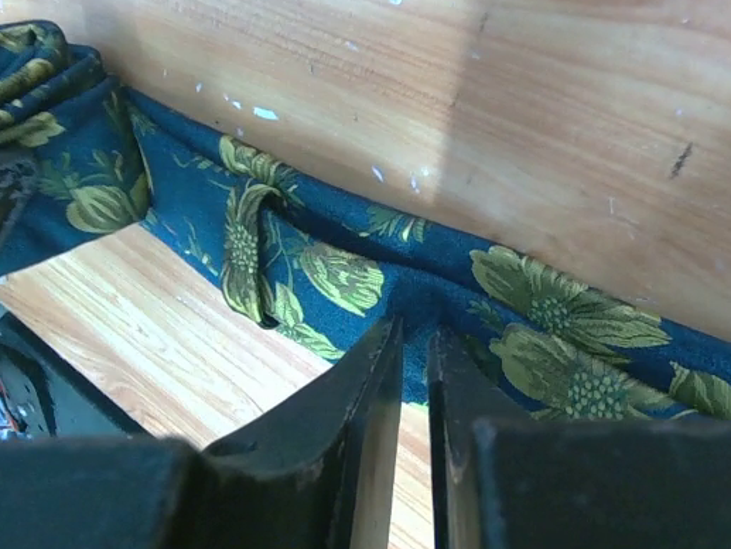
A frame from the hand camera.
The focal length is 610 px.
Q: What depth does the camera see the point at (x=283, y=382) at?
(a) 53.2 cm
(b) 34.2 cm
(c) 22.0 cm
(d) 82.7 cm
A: c
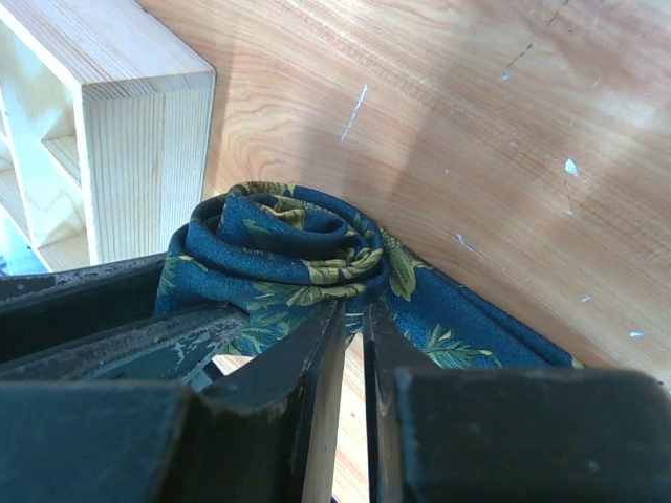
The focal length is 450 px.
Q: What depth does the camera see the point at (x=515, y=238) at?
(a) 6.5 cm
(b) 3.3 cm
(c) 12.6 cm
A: c
